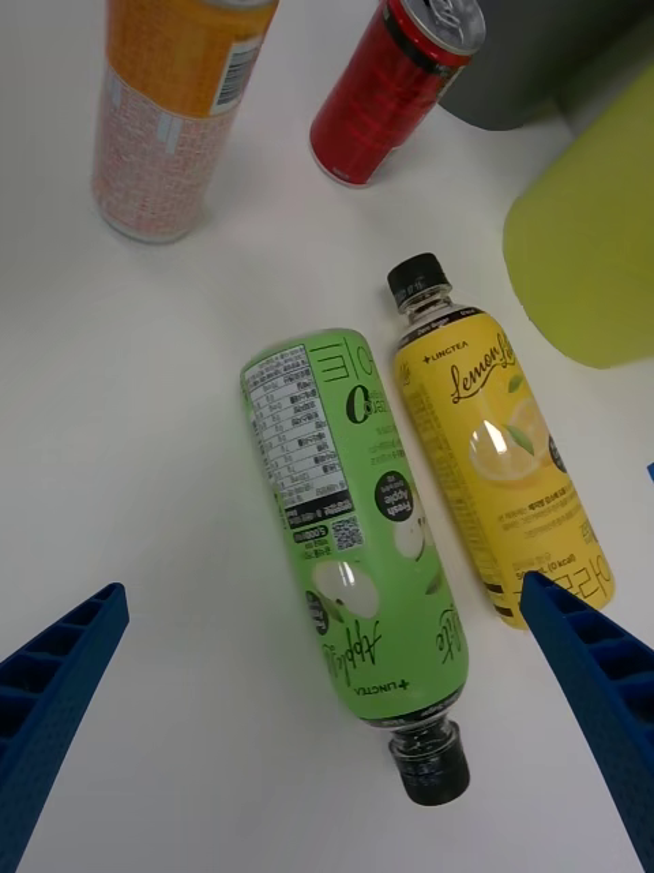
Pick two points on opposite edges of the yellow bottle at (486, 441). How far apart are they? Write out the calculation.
True span ≈ 6.4 cm
Endpoints: (430, 466), (542, 417)
Span in pixels = √((542 - 430)² + (466 - 417)²) = 122 px
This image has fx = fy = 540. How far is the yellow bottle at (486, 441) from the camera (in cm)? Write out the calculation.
Depth = focal length · true span / span in pixels = 540 · 6.4 / 122 = 28.3 cm
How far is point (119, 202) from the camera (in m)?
0.241
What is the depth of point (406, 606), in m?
0.214
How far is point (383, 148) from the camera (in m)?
0.307
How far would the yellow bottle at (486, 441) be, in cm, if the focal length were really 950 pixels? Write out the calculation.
Depth = focal length · true span / span in pixels = 950 · 6.4 / 122 = 49.8 cm
